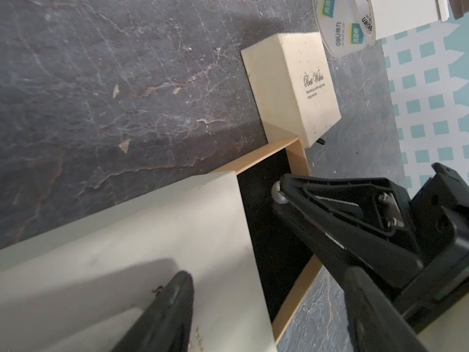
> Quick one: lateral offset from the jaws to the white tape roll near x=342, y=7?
right by 9 centimetres
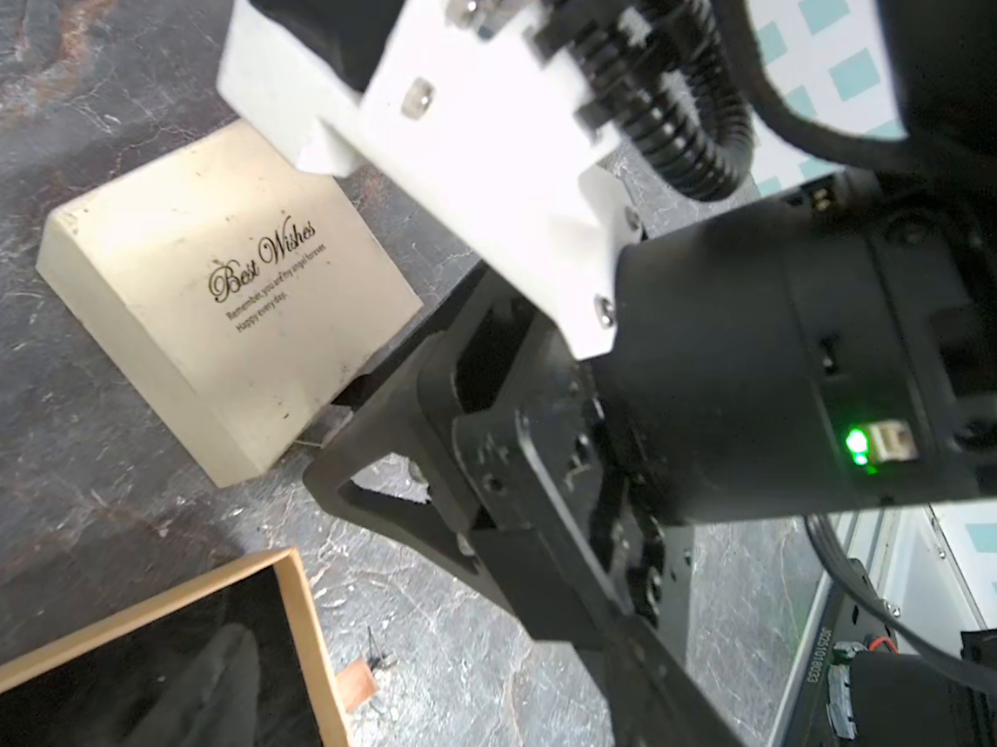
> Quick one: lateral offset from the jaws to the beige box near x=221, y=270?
left by 6 centimetres
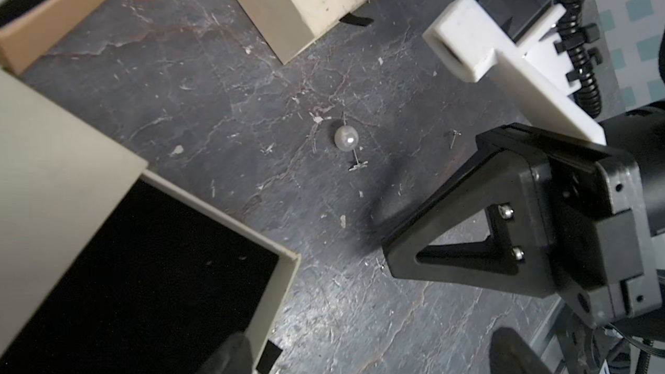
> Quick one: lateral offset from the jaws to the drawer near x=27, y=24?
left by 10 centimetres
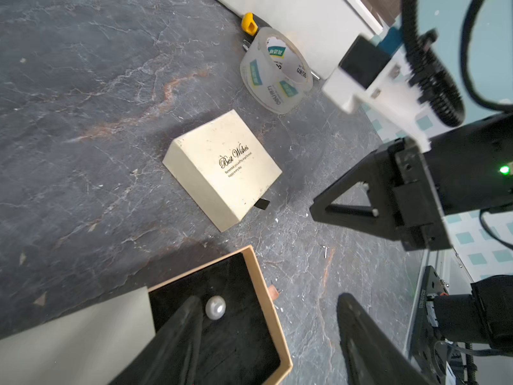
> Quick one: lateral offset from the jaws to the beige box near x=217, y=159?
left by 4 centimetres
